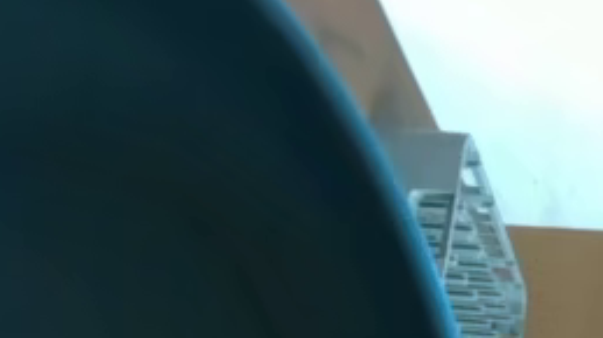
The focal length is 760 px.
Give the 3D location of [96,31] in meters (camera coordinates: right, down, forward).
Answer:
(-0.032, -0.022, 0.134)

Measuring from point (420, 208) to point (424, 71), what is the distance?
235 mm

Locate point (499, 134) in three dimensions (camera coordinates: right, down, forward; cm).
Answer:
(25.1, -4.6, 94.3)

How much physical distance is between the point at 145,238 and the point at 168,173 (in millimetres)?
14

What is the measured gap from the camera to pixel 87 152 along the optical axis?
146mm

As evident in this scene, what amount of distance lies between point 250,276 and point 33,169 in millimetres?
47

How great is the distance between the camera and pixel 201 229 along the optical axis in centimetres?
13.7

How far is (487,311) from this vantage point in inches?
38.55

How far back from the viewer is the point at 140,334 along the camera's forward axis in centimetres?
14.5

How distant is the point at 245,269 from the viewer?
13.3 cm

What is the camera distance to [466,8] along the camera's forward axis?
73.0 cm

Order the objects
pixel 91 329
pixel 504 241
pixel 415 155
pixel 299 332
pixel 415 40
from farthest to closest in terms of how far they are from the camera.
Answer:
pixel 504 241, pixel 415 40, pixel 415 155, pixel 91 329, pixel 299 332

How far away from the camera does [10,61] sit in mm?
145

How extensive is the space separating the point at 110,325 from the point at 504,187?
99.9 centimetres

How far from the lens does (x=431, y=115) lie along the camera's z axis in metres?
0.930

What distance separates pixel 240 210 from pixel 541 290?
1102mm

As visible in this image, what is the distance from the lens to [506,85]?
0.838 m

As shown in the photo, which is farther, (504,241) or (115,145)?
(504,241)

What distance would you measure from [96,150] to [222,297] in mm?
34

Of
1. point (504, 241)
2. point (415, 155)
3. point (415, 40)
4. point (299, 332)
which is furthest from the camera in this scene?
point (504, 241)

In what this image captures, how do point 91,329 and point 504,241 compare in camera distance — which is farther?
point 504,241

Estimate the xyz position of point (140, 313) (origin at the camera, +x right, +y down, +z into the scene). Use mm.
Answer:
(-28, 26, 145)
